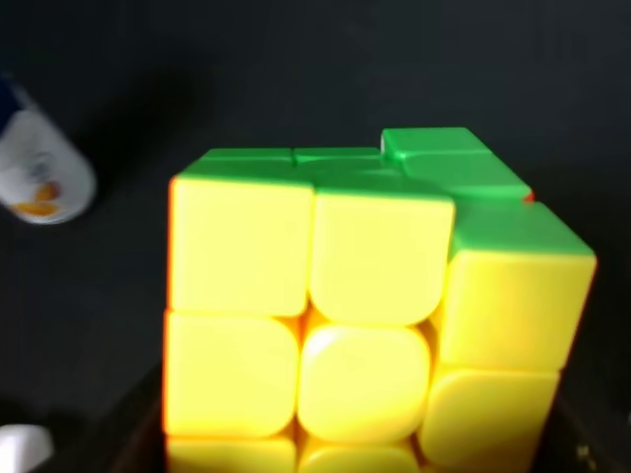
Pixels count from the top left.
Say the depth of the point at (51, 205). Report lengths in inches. The point at (51, 205) lies at roughly 14.1 inches from the camera.
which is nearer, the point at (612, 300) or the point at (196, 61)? In the depth comparison of the point at (612, 300) and the point at (196, 61), the closer one is the point at (612, 300).
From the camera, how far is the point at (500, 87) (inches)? In camera coordinates, the point at (500, 87) has a depth of 15.7 inches.
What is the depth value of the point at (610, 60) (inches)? The picture puts the point at (610, 60) at a depth of 15.7 inches.
